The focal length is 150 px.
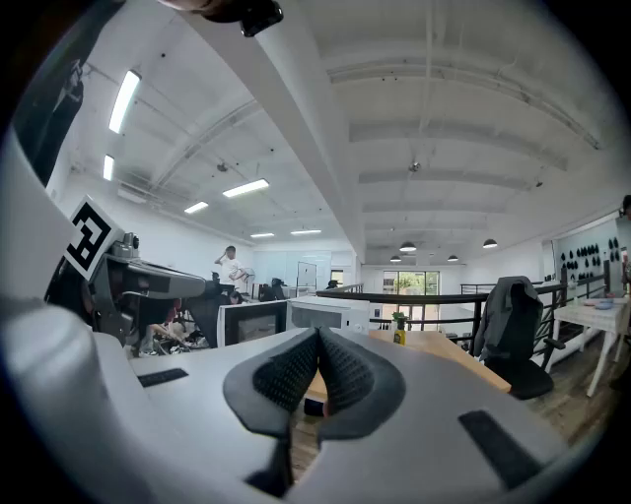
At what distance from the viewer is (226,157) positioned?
313.6 centimetres

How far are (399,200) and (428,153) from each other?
86.01 inches

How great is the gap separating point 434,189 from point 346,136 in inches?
133.49

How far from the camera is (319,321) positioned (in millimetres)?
796

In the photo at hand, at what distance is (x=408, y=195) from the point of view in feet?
14.268

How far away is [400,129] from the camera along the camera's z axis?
2175mm

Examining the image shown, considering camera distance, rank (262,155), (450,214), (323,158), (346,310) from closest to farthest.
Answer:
(346,310)
(323,158)
(262,155)
(450,214)

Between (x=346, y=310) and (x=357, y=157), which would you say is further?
(x=357, y=157)

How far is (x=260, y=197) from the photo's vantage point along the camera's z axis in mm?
5149

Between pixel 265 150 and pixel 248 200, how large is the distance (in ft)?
8.991

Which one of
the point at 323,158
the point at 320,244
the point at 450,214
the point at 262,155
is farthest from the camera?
the point at 320,244

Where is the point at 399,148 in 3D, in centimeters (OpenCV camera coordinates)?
(185.7, -242.3, 275.1)

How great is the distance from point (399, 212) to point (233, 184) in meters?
6.012

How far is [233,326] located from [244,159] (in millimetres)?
4227

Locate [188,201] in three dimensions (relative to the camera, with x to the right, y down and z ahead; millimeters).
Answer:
(-5484, -2222, 4947)

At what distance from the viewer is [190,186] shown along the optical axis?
4.074m

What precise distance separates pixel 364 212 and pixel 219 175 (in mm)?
5122

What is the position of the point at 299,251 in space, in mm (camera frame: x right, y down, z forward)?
(-1030, -115, 7878)

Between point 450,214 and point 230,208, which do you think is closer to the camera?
point 450,214

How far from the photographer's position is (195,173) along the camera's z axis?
350.6cm

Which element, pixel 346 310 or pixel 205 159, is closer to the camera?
pixel 346 310

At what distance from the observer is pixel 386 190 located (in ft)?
14.147

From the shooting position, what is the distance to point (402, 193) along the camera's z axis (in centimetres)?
433.1
